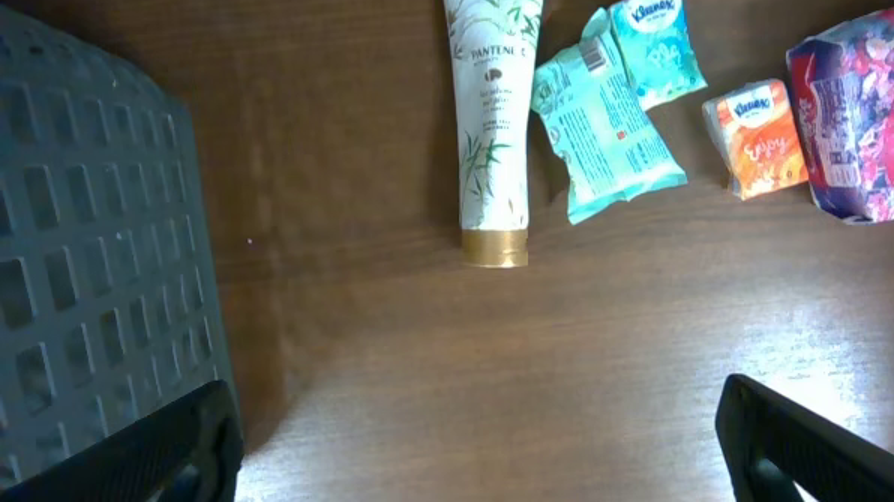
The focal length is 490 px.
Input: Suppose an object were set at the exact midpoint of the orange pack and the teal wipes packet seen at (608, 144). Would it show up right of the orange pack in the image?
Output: no
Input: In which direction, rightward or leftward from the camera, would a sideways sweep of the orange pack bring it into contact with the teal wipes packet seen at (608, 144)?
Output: leftward
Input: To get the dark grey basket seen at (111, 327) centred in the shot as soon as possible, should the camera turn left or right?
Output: left
